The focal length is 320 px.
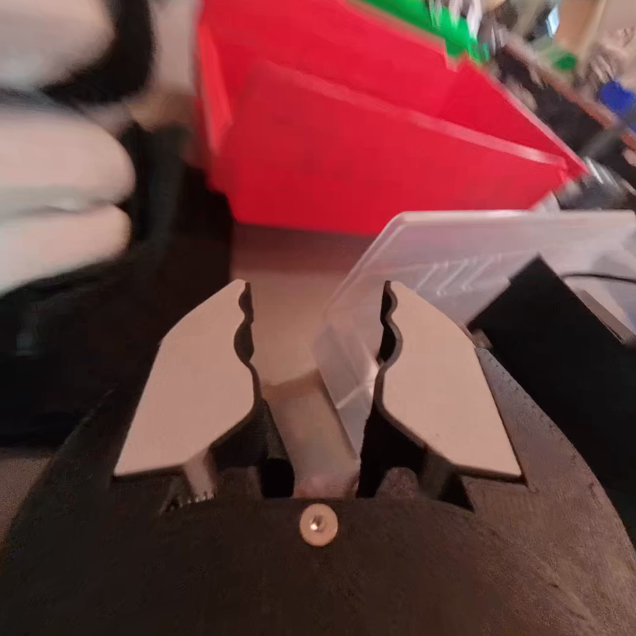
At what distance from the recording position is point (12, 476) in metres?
0.120

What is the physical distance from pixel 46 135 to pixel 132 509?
0.074 metres

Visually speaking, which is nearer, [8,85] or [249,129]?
[8,85]

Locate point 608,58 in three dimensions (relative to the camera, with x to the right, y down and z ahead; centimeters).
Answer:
(219.4, -195.7, 233.1)

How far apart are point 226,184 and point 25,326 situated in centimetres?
15.1

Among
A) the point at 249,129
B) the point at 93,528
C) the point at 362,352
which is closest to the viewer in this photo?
the point at 93,528

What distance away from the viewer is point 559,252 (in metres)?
0.214

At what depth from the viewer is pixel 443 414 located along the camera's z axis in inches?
2.89

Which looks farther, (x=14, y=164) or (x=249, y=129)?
(x=249, y=129)

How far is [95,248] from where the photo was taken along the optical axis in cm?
7.6

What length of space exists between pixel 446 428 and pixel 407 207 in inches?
8.48

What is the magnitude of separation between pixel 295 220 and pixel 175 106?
166 millimetres

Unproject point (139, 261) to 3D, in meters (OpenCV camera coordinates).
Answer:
(-0.050, -0.016, 0.090)

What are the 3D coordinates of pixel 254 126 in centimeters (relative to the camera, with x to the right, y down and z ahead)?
(-3.3, -10.1, 16.6)

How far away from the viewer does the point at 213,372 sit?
8.3 cm

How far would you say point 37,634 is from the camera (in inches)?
1.62

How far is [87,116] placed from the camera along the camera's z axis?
0.243ft

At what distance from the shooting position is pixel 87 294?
81mm

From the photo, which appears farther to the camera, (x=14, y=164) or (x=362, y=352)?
(x=362, y=352)

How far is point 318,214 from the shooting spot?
23.7cm

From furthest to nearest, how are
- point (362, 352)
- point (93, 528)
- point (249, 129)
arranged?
point (249, 129), point (362, 352), point (93, 528)

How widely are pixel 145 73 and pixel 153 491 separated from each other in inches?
3.88

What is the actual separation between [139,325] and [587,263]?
35.3 centimetres
